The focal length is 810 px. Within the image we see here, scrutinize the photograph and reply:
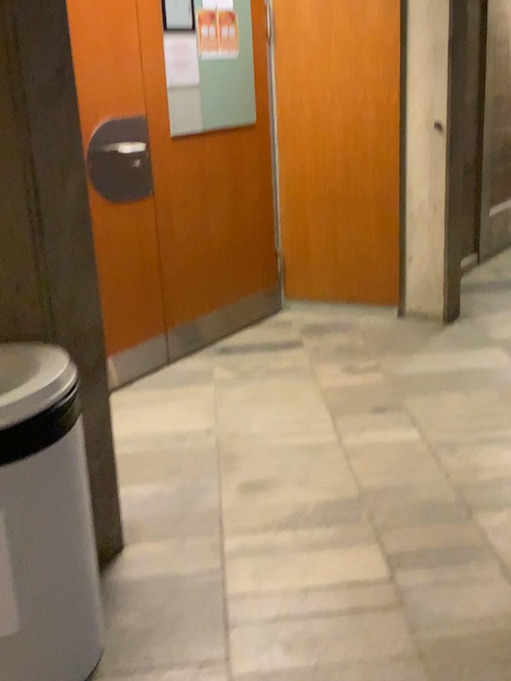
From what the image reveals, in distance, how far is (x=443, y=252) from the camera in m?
4.20

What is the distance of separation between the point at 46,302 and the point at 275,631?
1020 millimetres

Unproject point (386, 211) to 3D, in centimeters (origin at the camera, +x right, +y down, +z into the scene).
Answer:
(67, -67, 414)

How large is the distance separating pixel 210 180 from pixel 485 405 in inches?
66.0

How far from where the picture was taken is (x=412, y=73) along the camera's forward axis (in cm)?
382

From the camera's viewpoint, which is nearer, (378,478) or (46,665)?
(46,665)

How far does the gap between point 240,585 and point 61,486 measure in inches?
28.9

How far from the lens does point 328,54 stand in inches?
157

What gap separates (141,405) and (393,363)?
1.19 metres

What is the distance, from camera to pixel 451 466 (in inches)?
113

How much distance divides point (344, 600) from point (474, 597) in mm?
343

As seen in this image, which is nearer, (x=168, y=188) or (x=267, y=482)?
(x=267, y=482)

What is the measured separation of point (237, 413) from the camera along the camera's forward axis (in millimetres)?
3419

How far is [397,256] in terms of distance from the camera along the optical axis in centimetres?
418

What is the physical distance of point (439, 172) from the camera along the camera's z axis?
402 centimetres

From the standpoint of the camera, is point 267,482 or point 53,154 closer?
point 53,154

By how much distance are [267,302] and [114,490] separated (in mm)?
2203

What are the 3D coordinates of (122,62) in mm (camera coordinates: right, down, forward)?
(-554, -1156, 3332)

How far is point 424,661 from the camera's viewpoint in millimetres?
1980

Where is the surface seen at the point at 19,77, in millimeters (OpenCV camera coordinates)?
(-570, -634, 1946)

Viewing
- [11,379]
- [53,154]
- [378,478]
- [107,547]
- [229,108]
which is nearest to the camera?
[11,379]

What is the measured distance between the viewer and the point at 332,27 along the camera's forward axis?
3.95 metres

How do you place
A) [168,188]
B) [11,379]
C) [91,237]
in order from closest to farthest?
[11,379] < [91,237] < [168,188]
